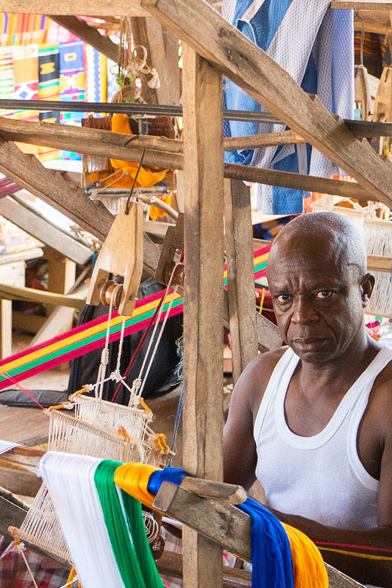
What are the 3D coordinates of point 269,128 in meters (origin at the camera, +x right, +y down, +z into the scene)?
(0.24, -0.53, 4.40)

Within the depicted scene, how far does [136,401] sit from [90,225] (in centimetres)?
104

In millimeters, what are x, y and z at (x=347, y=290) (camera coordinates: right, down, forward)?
(323, -8, 2904)

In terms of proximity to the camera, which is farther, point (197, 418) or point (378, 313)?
point (378, 313)

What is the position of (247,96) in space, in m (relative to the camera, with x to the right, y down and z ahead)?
(0.15, -0.57, 3.93)

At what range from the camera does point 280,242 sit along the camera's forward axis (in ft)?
9.59

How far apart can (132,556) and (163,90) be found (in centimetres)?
174

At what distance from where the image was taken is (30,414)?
16.2 feet

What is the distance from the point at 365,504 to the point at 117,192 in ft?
2.78

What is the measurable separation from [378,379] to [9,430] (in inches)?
82.7

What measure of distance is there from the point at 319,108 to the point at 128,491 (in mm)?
717

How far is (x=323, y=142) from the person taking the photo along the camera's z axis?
7.55 ft

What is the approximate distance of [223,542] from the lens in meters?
2.19

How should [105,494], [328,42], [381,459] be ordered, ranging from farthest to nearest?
[328,42] > [381,459] > [105,494]

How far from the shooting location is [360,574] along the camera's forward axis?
2777 mm

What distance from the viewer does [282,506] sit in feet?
9.82

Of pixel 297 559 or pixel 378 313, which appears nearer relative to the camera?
pixel 297 559

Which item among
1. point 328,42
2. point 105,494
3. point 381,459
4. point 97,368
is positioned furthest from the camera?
point 97,368

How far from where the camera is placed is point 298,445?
9.67 ft

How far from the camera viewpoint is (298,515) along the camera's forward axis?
295 centimetres

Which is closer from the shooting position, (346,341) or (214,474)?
(214,474)

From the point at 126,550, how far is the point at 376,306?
199cm

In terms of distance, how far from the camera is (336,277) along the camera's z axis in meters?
2.87
